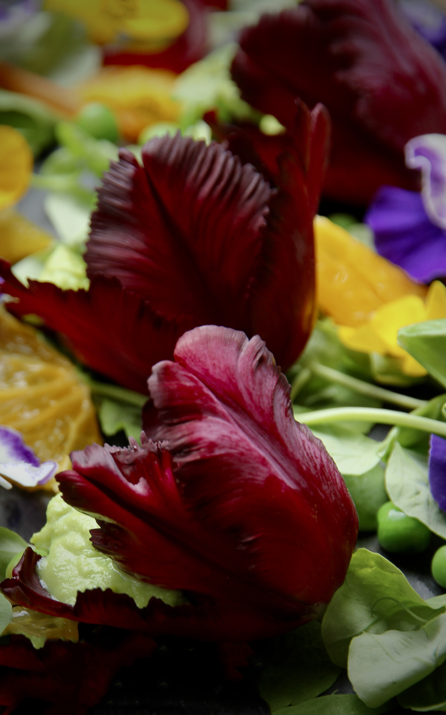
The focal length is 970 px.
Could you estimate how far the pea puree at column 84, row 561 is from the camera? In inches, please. It's roughly 5.8 inches from the lens.
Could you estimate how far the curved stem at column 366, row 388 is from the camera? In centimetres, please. 17.9 centimetres, roughly.
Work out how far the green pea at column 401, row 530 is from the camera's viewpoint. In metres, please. Close to 0.159 metres.
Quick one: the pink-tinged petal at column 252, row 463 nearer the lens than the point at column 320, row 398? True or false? true
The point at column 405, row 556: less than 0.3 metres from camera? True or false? true
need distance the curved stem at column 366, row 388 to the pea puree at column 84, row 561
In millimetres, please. Close to 63 millimetres.
